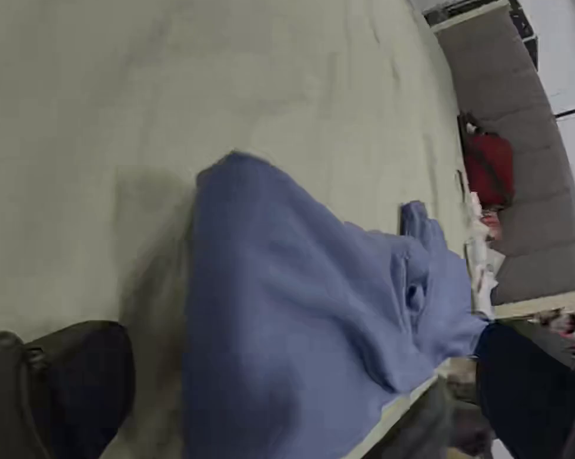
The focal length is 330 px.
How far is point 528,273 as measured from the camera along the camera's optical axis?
88.5cm

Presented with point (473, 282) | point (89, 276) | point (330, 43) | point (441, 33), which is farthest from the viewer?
point (441, 33)

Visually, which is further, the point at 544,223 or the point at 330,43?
the point at 544,223

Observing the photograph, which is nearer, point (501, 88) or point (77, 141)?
point (77, 141)

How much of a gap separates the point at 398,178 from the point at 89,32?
0.329 metres

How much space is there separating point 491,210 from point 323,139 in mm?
891

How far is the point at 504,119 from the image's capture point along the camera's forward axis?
955 millimetres

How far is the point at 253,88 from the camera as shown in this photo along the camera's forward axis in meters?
0.179

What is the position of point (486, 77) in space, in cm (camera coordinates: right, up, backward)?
(73.9, 53.5, -99.7)

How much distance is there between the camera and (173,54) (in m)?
0.136

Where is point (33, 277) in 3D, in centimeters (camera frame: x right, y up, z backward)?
(-7.6, -1.8, -8.3)

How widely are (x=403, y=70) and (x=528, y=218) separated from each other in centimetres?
74.3

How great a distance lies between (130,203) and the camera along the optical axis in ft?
0.375

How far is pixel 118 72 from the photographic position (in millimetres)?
113

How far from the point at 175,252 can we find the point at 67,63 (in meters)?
0.083

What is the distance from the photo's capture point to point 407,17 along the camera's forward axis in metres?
0.694

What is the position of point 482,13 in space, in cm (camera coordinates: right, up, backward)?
(80.8, 85.5, -100.9)

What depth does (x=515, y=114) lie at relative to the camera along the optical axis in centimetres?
92.8

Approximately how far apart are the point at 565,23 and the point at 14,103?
8.427 m

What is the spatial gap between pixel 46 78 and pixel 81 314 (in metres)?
0.081

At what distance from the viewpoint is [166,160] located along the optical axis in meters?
0.129

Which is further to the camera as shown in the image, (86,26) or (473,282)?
(473,282)

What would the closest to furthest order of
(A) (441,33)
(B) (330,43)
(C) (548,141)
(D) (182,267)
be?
1. (D) (182,267)
2. (B) (330,43)
3. (C) (548,141)
4. (A) (441,33)
